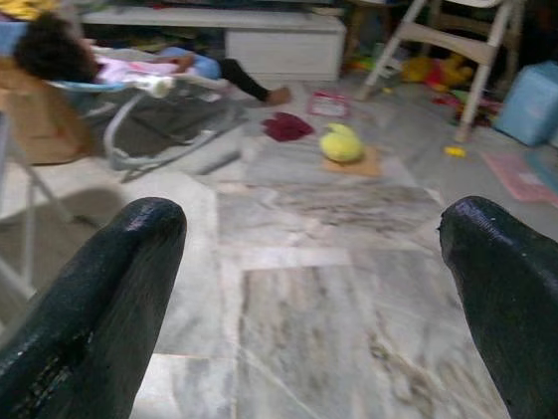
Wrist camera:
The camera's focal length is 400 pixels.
Distance from the surface at [142, 89] to the surface at [240, 218]? No need to be exact. Answer: Approx. 52 centimeters
I want to know how far the surface at [410, 406] is from the camera. No need to be exact. Answer: Approx. 88 centimeters
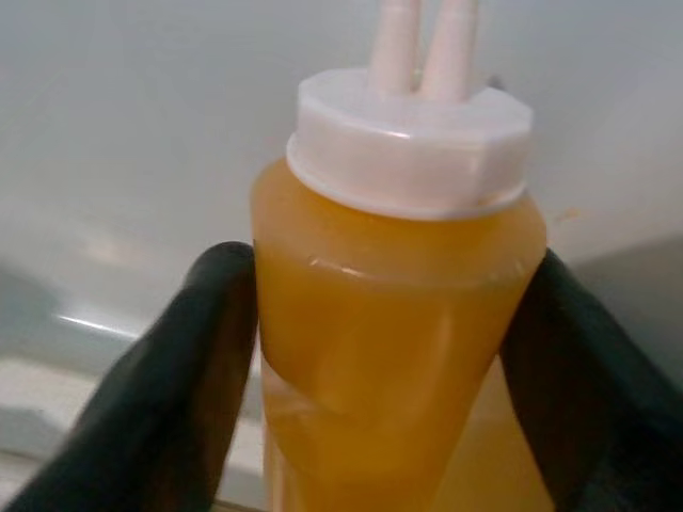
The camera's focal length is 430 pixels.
Distance from the surface at [351, 258] to the surface at [319, 430]? No need to be exact. Answer: Approx. 4 centimeters
I want to know how far the surface at [324, 428] is from the camera. No need to be exact. Answer: Approx. 8 centimeters
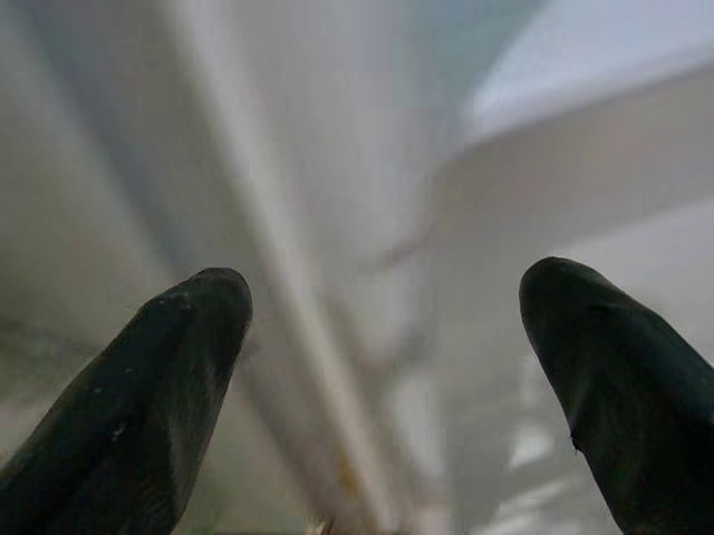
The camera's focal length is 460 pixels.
Distance from the surface at [175, 434] to the surface at [223, 322]? No need to be exact. Answer: Approx. 2 centimeters
I want to know how far the surface at [573, 427] is from the camera. No need to be exact. Answer: Approx. 8 centimeters
